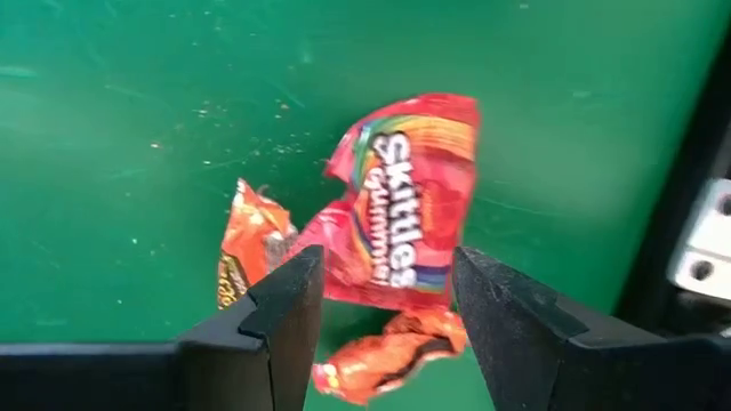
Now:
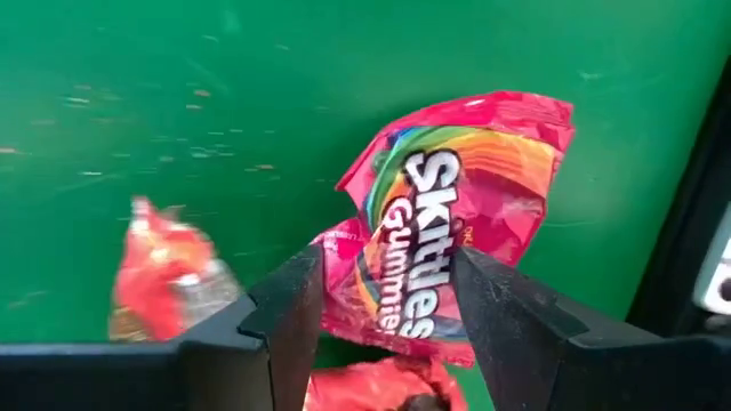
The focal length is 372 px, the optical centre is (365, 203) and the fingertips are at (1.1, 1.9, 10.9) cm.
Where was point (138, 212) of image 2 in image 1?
[239, 190]
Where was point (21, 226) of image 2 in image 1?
[161, 198]
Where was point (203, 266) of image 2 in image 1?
[284, 227]
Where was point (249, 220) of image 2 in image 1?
[311, 200]
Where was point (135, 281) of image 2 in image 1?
[236, 238]
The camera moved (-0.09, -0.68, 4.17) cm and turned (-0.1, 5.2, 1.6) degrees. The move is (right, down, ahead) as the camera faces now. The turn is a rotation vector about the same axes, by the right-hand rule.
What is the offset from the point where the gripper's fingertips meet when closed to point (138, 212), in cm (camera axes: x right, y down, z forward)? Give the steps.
In image 1: (239, 190)
Lens distortion: small
Corrected for the turn = (239, 190) rotated by (0.1, -5.2, -1.6) degrees = (200, 193)
Disparity in x = 200 - 138 = 62 px
Pixels from centre = 200 - 365 = -165 px
Depth = (focal length × move right - pixels from centre × move ahead) / disparity = (372 × (-0.09) - (-165) × 4.17) / 62 = (-33.48 - (-688.05)) / 62 = 654.57 / 62 = 10.6 cm
Right of the camera = (x - centre x) × depth / focal length = (138 - 365) × 10.6 / 372 = -6.5 cm
Down from the camera = (y - centre y) × depth / focal length = (212 - 203) × 10.6 / 372 = 0.3 cm
Offset = (right, down, depth) - fingertips = (-6.5, 0.3, 10.6) - (1.1, 1.9, 10.9) = (-7.6, -1.6, -0.3) cm
Between the fingers? no
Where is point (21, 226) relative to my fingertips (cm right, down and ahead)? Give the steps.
In image 1: (161, 198)
Lens distortion: small
Corrected for the turn = (161, 198) rotated by (0.1, -5.2, -1.6) degrees = (115, 204)
Disparity in x = 115 - 21 = 94 px
Pixels from centre = 115 - 365 = -250 px
Depth = (focal length × move right - pixels from centre × move ahead) / disparity = (372 × (-0.09) - (-250) × 4.17) / 94 = (-33.48 - (-1042.5)) / 94 = 1009.02 / 94 = 10.7 cm
Right of the camera = (x - centre x) × depth / focal length = (21 - 365) × 10.7 / 372 = -9.9 cm
Down from the camera = (y - centre y) × depth / focal length = (226 - 203) × 10.7 / 372 = 0.7 cm
Offset = (right, down, depth) - fingertips = (-9.9, 0.7, 10.7) - (1.1, 1.9, 10.9) = (-11.0, -1.2, -0.2) cm
Between the fingers? no
